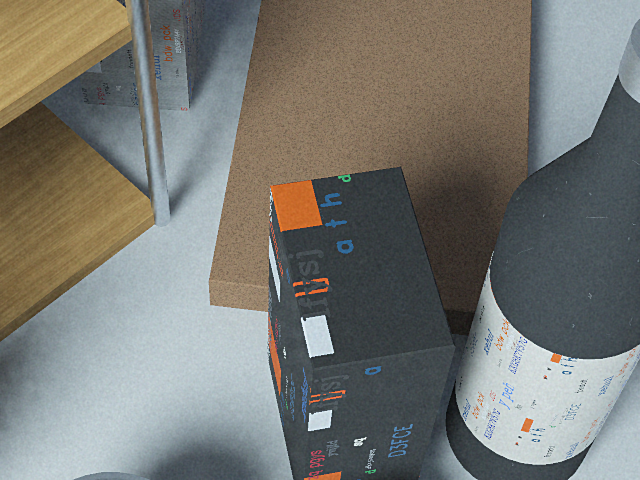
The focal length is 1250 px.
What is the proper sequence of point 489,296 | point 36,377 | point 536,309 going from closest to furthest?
point 536,309, point 489,296, point 36,377

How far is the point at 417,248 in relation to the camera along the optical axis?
0.529 meters

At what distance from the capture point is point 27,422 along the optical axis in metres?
0.653

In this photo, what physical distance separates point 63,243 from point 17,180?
0.173 feet

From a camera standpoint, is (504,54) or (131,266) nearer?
(131,266)

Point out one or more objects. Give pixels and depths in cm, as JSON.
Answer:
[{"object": "box", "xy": [354, 327], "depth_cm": 50.7}]

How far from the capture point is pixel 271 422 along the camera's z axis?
2.162 ft

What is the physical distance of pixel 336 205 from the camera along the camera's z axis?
1.770 ft

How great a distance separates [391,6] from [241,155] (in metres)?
0.150

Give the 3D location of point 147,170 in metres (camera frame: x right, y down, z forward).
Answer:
(-0.094, -0.038, 0.680)

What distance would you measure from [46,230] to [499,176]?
0.852ft

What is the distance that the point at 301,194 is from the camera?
542 mm

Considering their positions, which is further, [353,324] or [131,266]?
[131,266]

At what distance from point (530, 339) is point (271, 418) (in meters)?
0.188

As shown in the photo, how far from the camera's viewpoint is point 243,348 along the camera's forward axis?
0.682 meters

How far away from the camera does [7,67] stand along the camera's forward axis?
0.565 metres

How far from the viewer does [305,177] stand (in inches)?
28.07

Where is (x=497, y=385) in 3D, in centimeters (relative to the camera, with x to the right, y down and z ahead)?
(8.0, 6.6, 56.6)
